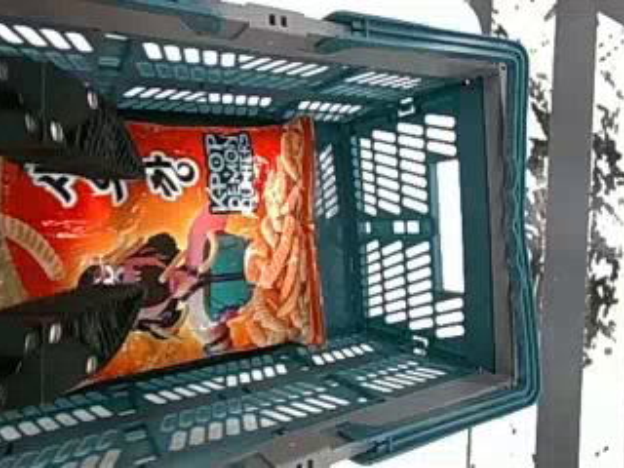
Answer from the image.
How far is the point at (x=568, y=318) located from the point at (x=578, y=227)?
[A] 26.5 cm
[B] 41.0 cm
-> [B] 41.0 cm
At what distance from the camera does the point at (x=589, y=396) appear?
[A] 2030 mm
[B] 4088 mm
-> [A] 2030 mm
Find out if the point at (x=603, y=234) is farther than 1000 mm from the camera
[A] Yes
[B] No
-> [A] Yes
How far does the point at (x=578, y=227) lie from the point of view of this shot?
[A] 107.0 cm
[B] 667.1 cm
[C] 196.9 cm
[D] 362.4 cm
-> [C] 196.9 cm
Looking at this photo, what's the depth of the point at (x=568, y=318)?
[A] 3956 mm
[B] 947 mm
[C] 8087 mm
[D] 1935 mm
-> [D] 1935 mm
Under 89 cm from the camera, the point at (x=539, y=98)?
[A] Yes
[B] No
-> [B] No
